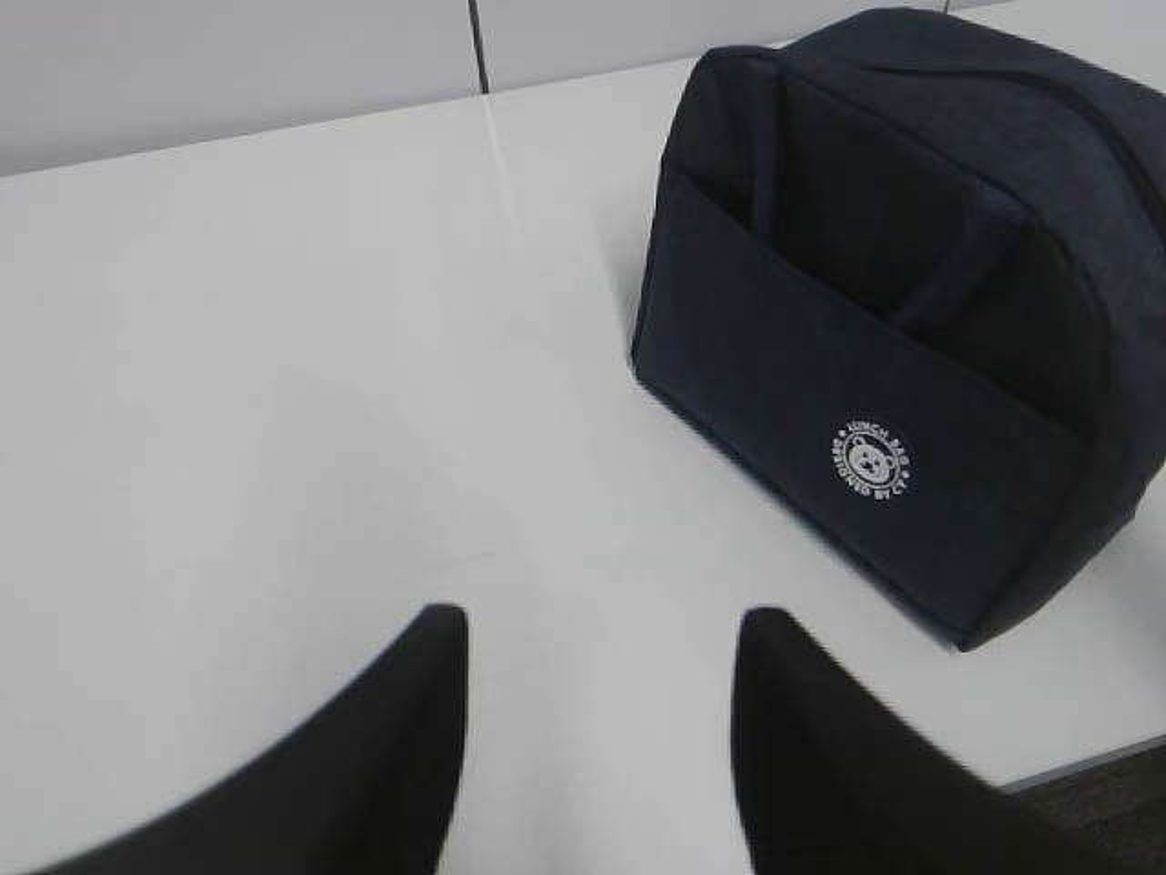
Where along the depth axis is the small white logo at [871, 460], counting from the camera?
[A] 25.4 inches
[B] 13.9 inches
Answer: [B] 13.9 inches
Determine whether the small white logo at [871, 460] is narrower than 0.55 inches.
[A] No
[B] Yes
Answer: [A] No
